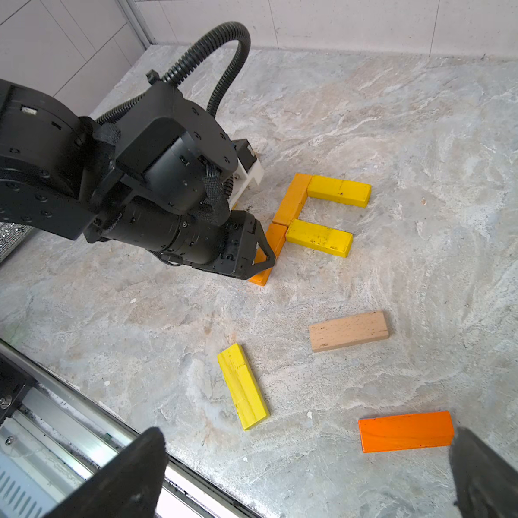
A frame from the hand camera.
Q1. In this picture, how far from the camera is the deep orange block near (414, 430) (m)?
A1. 0.287 meters

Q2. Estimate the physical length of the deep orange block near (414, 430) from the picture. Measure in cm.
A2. 9.0 centimeters

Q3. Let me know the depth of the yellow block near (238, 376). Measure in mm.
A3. 340 millimeters

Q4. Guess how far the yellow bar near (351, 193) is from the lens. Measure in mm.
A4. 414 millimeters

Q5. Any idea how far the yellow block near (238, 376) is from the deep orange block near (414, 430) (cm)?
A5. 19.6 centimeters

